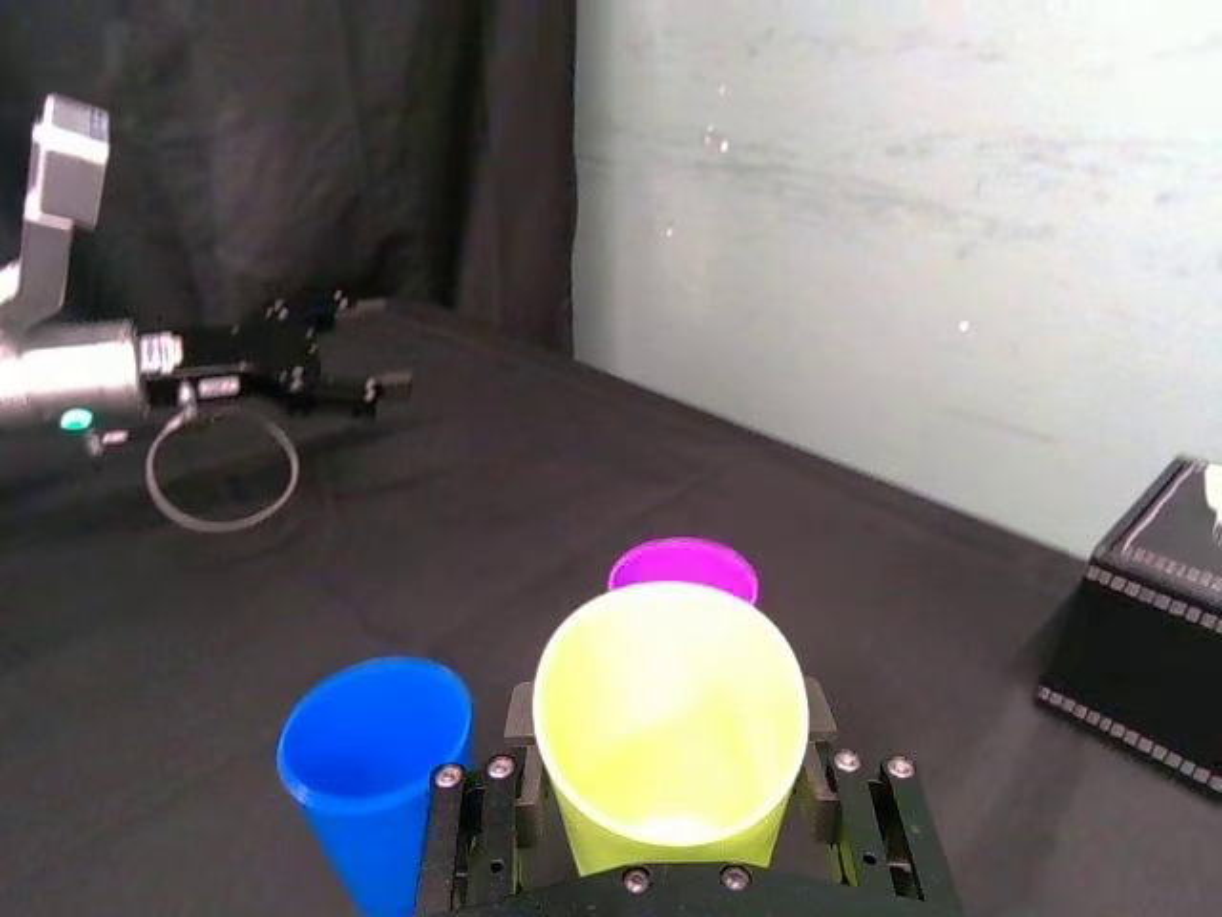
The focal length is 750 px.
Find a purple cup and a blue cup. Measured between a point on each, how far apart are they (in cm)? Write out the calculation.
Purple cup: at (701, 562), depth ~ 35.2 cm
Blue cup: at (367, 740), depth ~ 28.8 cm
Difference in the image plane ~ 14.9 cm
Depth difference = 35.2 - 28.8 = 6.4 cm
Distance = sqrt(difference in the image plane**2 + depth difference**2) = sqrt(14.9**2 + 6.4**2) = 16.2 cm
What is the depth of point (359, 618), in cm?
42.7
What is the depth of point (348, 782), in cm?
28.2
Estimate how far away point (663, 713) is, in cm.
18.5
